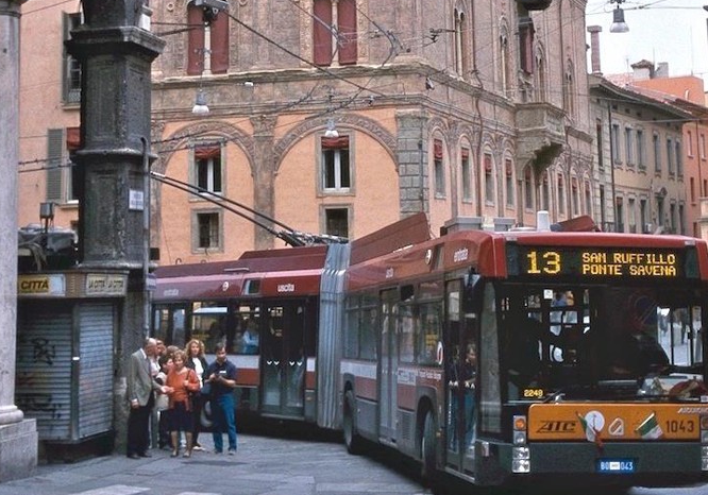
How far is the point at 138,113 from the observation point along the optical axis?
729 inches

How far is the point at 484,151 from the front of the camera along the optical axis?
43597 mm

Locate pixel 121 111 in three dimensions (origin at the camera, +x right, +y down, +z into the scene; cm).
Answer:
(-332, -195, 1814)

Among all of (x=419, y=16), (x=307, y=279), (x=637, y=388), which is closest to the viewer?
(x=637, y=388)

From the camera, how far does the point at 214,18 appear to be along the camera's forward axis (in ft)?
74.4

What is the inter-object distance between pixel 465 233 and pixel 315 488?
12.5ft

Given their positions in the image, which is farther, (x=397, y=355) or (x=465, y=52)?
(x=465, y=52)

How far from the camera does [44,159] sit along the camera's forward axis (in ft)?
137

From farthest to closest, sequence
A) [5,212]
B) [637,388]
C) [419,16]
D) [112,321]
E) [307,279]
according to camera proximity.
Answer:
[419,16], [307,279], [112,321], [5,212], [637,388]

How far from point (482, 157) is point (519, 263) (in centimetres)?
3139

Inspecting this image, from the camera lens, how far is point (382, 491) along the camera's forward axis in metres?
14.7

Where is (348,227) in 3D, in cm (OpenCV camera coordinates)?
(-18, -61, 3922)

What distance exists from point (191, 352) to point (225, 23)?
76.5 feet

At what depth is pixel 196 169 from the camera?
40.8m

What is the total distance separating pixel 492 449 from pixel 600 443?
1006 mm

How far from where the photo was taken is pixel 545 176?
50848 millimetres

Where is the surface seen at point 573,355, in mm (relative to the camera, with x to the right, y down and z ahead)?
(2091, 1028, 12069)

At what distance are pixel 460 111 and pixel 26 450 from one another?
28768mm

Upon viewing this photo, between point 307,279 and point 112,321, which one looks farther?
point 307,279

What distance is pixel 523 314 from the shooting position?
12132mm

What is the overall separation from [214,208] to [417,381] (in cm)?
2672

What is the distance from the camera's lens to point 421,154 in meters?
38.2

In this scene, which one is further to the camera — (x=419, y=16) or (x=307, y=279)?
(x=419, y=16)
